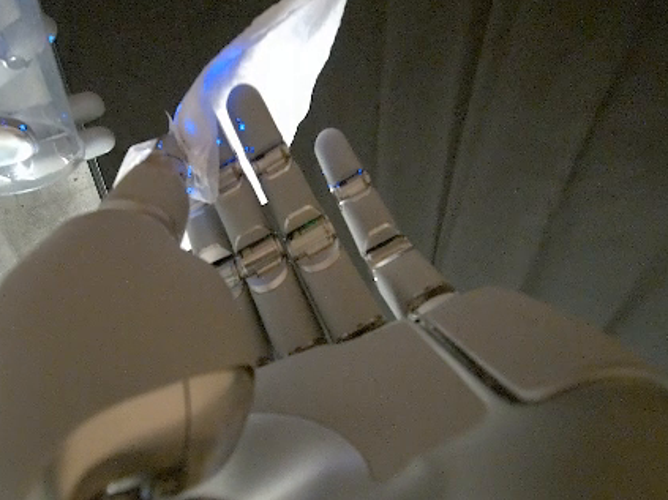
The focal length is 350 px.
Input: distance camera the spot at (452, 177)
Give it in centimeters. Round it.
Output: 45 centimeters
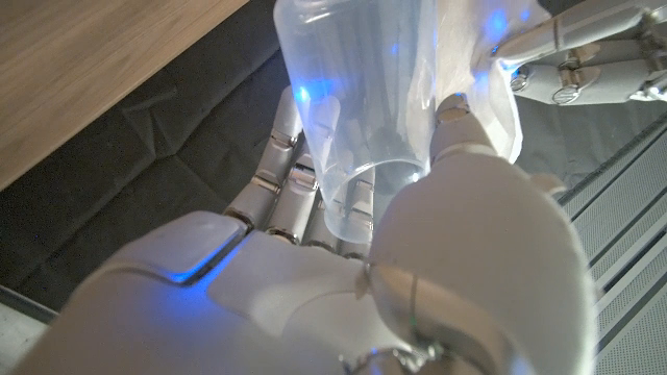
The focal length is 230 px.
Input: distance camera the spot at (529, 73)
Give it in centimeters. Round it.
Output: 16 centimeters
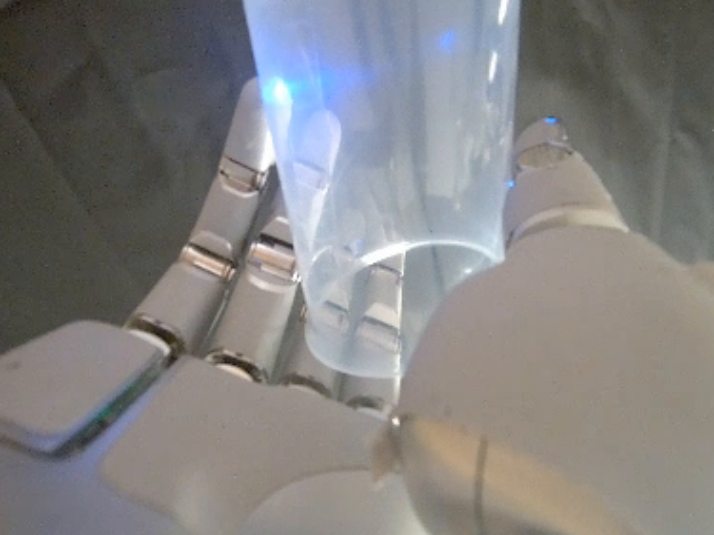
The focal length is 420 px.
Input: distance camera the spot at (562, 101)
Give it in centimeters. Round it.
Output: 59 centimeters
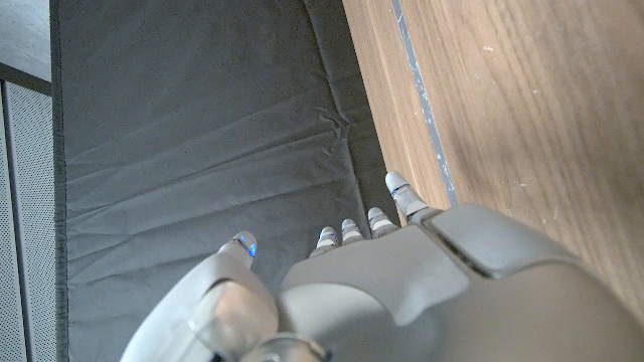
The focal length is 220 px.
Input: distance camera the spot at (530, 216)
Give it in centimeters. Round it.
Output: 14 centimeters
